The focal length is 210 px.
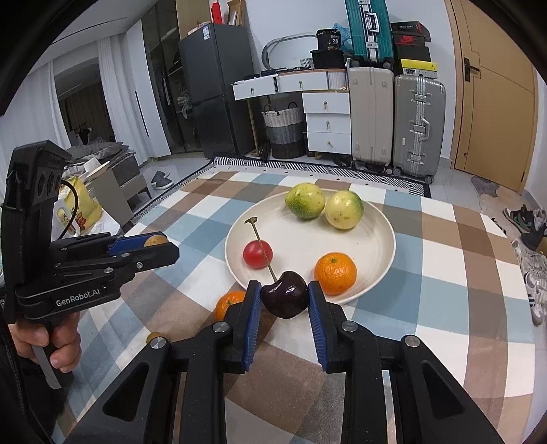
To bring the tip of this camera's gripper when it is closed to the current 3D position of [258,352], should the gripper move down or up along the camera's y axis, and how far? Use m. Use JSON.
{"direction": "down", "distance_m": 0.091}

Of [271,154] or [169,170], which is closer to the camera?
[271,154]

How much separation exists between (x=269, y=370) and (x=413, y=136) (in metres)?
1.95

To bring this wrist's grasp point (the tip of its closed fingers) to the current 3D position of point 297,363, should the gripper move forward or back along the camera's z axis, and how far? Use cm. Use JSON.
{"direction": "forward", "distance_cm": 6.0}

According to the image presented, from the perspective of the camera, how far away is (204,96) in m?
2.22

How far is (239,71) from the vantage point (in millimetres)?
2084

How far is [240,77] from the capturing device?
2.13 m

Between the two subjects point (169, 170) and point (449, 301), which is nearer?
point (449, 301)

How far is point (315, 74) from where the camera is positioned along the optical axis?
147.5 cm

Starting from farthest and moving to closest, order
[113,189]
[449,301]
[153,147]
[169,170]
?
1. [153,147]
2. [169,170]
3. [113,189]
4. [449,301]

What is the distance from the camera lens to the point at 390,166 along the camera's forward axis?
174.6cm

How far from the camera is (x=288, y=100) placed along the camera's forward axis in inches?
85.02

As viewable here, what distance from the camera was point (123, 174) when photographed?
163.0cm

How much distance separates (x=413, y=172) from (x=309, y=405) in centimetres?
202.6

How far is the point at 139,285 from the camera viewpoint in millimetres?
297

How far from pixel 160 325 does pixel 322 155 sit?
2.31 m

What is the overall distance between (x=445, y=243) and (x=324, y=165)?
1.85m

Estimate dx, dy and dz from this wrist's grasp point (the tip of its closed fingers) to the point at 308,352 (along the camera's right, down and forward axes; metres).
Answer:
(0.025, 0.086, 0.069)

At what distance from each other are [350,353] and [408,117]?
1.94 meters

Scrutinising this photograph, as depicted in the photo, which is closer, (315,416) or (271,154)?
(315,416)

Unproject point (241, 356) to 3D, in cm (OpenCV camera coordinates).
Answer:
(-1.6, 4.4, 6.7)

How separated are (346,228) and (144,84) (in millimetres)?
4606

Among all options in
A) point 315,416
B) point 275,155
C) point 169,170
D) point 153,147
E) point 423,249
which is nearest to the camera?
point 315,416

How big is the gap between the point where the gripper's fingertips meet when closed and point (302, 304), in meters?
0.02

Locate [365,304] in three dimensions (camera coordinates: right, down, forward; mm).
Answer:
(98, 82, 231)

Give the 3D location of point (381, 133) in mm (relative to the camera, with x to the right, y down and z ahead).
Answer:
(873, -920, 1562)

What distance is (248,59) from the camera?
2.10m
